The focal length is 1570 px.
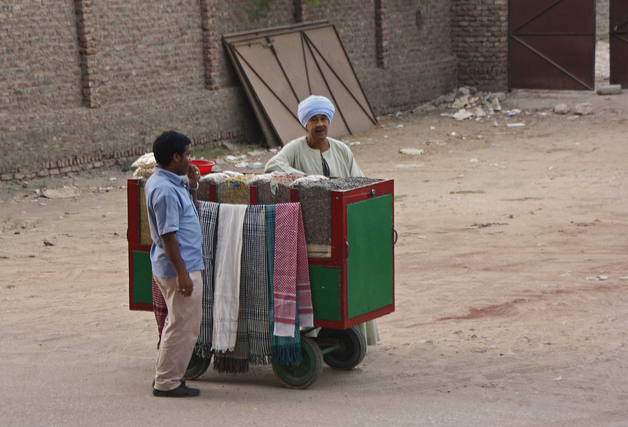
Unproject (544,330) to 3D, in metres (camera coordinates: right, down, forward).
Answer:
(1.57, 0.79, 10.65)

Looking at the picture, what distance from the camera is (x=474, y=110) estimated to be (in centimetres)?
3228

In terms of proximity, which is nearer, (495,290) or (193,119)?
(495,290)

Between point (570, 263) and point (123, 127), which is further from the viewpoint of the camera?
point (123, 127)

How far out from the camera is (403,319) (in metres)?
11.6

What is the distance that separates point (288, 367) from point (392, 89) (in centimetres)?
2410

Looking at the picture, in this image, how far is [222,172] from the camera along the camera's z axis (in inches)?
353

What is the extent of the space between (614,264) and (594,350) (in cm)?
405

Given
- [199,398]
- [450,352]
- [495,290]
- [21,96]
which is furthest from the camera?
[21,96]

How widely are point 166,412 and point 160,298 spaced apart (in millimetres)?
946

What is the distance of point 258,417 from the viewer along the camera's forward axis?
25.0ft

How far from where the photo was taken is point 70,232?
56.7 feet

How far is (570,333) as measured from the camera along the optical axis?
10.4 meters

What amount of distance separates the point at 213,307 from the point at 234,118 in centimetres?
1881

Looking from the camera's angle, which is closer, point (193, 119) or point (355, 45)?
point (193, 119)

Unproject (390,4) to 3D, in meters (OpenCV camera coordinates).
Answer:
(1.55, -4.24, 31.86)

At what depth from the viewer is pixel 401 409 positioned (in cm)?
789

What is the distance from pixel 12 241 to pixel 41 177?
18.1 ft

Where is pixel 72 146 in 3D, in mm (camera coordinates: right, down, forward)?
(-3455, -958, 22406)

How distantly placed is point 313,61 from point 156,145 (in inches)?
827

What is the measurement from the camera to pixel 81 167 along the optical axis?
22.8m

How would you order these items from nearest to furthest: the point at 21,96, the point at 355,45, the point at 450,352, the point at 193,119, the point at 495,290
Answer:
the point at 450,352 < the point at 495,290 < the point at 21,96 < the point at 193,119 < the point at 355,45

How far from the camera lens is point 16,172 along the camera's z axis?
21.2 m
